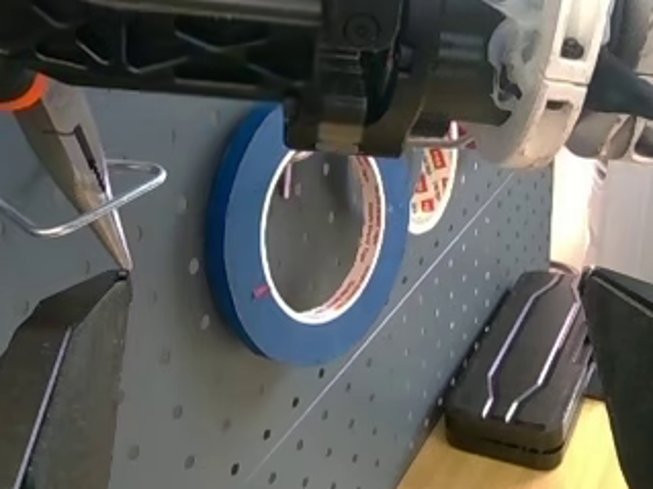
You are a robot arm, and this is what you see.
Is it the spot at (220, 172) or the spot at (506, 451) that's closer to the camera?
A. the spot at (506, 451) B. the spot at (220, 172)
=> B. the spot at (220, 172)
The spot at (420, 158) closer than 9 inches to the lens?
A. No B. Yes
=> A. No
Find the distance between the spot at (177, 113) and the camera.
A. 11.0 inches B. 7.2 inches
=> A. 11.0 inches
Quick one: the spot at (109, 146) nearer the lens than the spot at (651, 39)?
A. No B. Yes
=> A. No
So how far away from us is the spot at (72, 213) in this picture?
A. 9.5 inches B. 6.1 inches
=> A. 9.5 inches
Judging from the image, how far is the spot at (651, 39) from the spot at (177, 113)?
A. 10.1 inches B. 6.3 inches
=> B. 6.3 inches
